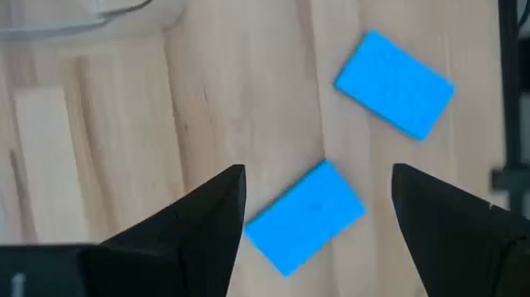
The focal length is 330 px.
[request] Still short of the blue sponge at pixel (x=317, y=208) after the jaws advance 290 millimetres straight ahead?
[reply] No.
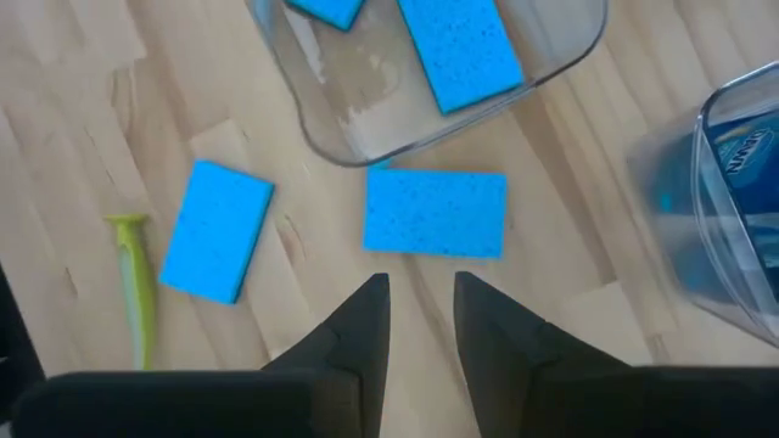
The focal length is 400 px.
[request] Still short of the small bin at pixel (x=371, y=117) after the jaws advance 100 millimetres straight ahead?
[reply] Yes.
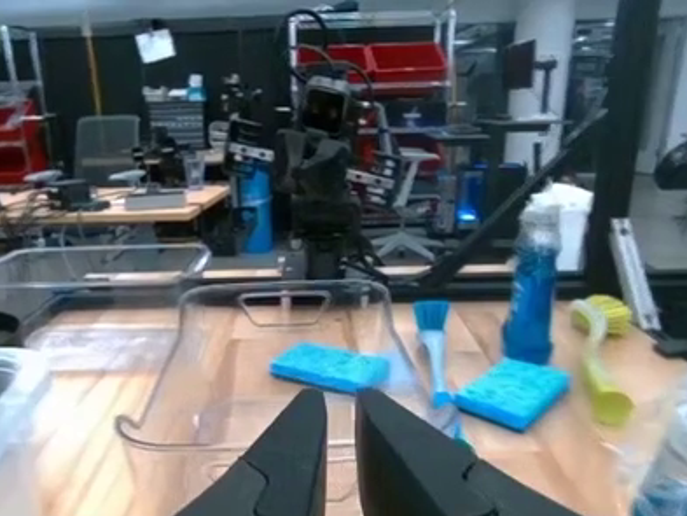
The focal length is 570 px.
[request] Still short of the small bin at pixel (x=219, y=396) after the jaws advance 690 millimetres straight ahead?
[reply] No.
